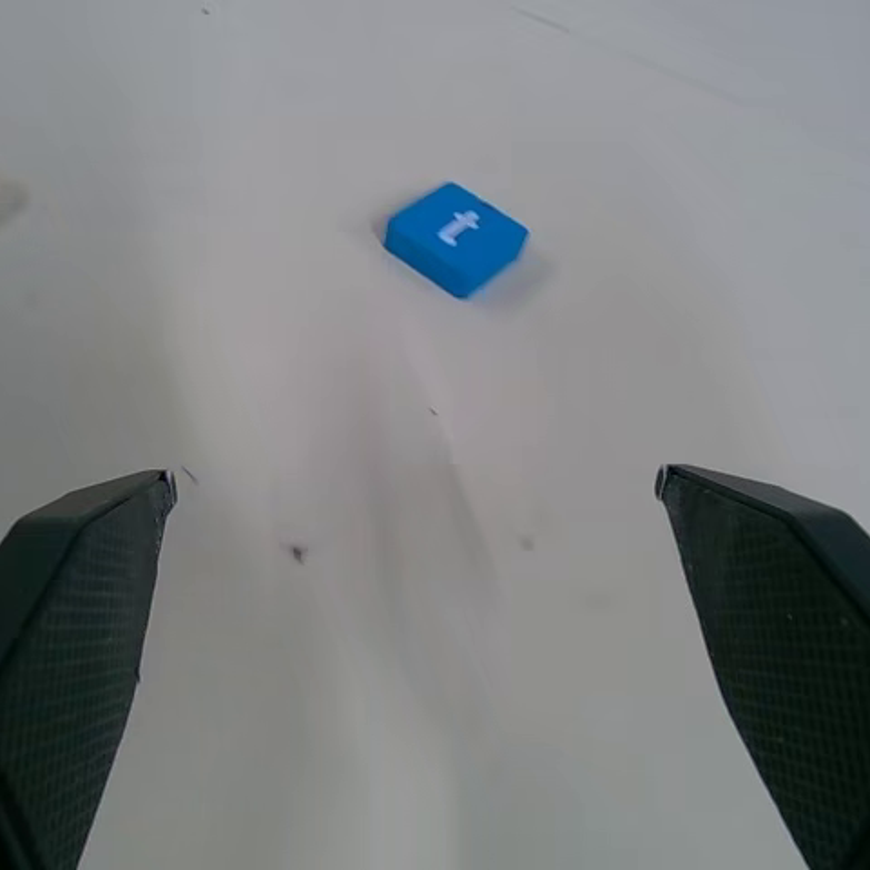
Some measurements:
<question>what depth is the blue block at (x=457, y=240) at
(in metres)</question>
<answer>0.219 m.</answer>
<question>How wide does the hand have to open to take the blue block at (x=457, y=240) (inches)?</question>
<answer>1.4 in.</answer>
